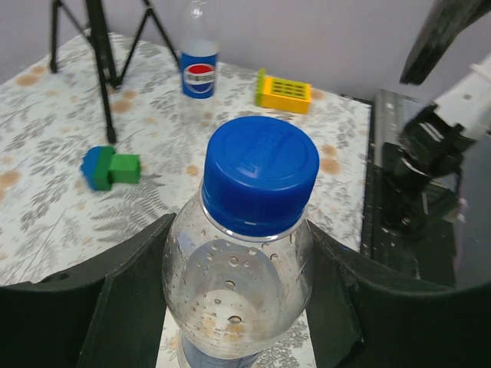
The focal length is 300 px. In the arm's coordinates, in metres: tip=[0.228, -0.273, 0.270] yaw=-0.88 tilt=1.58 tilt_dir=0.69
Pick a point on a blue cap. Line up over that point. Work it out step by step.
Blue cap: at (261, 164)
Spot straight below the gripper: (214, 344)
Gap right in the image: about -0.001 m
Gap up in the image: about -0.032 m (measured in the arm's xy plane; from this camera angle, the point appears above the landing spot)
Image right, in the arm's axes = (cos(yaw), sin(yaw)) = (cos(-0.88), sin(-0.88)) = (0.637, -0.771)
Image up, in the arm's axes = (-sin(yaw), cos(yaw)) = (0.771, 0.637)
Move = gap right * image right + gap up * image up = -0.001 * (0.637, -0.771) + (-0.032) * (0.771, 0.637) = (-0.025, -0.020) m
Goal = tip + move = (0.228, -0.273) + (-0.025, -0.020) = (0.203, -0.293) m
Length of the move = sqrt((-0.025)^2 + (-0.020)^2) = 0.032 m
Lined up before the move (within 0.02 m)? 0.032 >= 0.02, so no
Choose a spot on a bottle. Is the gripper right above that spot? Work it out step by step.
Bottle: at (198, 32)
Spot straight below the gripper: (214, 344)
Gap right in the image: about -0.053 m
Gap up in the image: about 0.361 m
Image right, in the arm's axes = (cos(yaw), sin(yaw)) = (cos(-0.88), sin(-0.88)) = (0.637, -0.771)
Image up, in the arm's axes = (-sin(yaw), cos(yaw)) = (0.771, 0.637)
Move = gap right * image right + gap up * image up = -0.053 * (0.637, -0.771) + 0.361 * (0.771, 0.637) = (0.245, 0.271) m
Goal = tip + move = (0.228, -0.273) + (0.245, 0.271) = (0.473, -0.002) m
Length of the move = sqrt(0.245^2 + 0.271^2) = 0.365 m
Lined up (within 0.02 m)? 0.365 >= 0.02, so no
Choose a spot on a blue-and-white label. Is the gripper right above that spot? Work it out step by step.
Blue-and-white label: at (198, 73)
Spot straight below the gripper: (214, 344)
Gap right in the image: about -0.052 m
Gap up in the image: about 0.357 m
Image right, in the arm's axes = (cos(yaw), sin(yaw)) = (cos(-0.88), sin(-0.88)) = (0.637, -0.771)
Image up, in the arm's axes = (-sin(yaw), cos(yaw)) = (0.771, 0.637)
Move = gap right * image right + gap up * image up = -0.052 * (0.637, -0.771) + 0.357 * (0.771, 0.637) = (0.242, 0.268) m
Goal = tip + move = (0.228, -0.273) + (0.242, 0.268) = (0.470, -0.005) m
Length of the move = sqrt(0.242^2 + 0.268^2) = 0.361 m
Lined up (within 0.02 m)? 0.361 >= 0.02, so no
